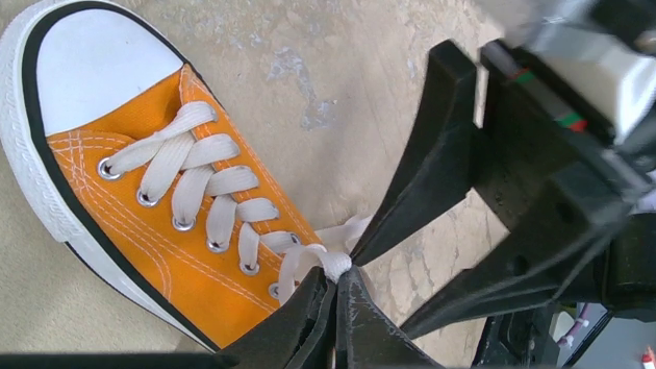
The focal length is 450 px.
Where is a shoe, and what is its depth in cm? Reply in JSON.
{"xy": [153, 191], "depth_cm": 17.8}
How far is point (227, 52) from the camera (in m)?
0.254
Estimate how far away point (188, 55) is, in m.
0.238
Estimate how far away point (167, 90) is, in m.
0.183
